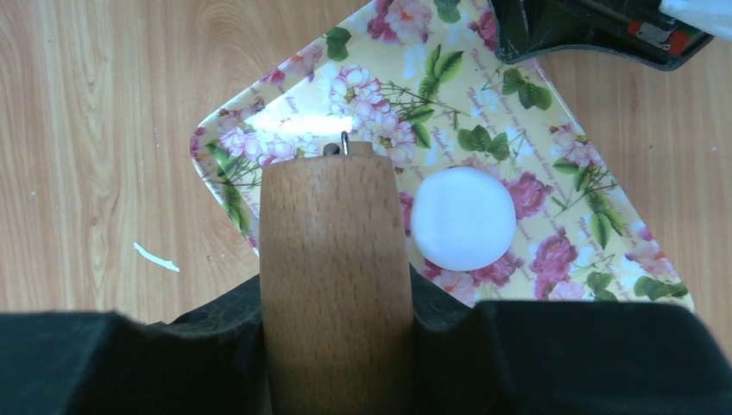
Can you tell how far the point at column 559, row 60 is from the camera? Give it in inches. 9.9
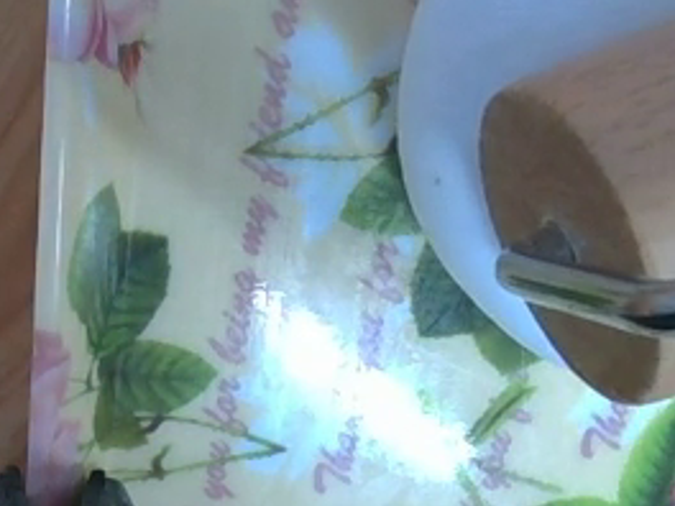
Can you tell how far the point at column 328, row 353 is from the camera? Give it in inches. 5.8
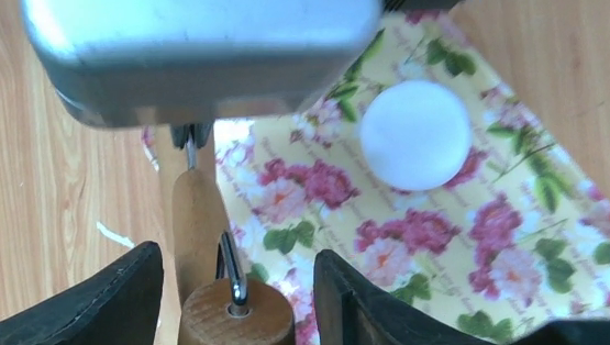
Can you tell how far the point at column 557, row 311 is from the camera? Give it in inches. 12.6
